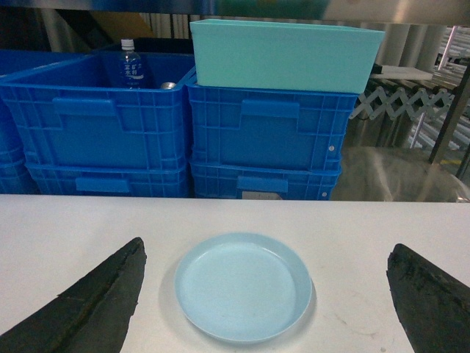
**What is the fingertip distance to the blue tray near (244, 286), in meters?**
From the end effector fingertips to the blue tray near (244, 286) it is 0.33 meters.

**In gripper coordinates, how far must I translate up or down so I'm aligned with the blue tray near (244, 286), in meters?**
The gripper's vertical error to the blue tray near (244, 286), expressed in its own frame, is 0.26 meters down.

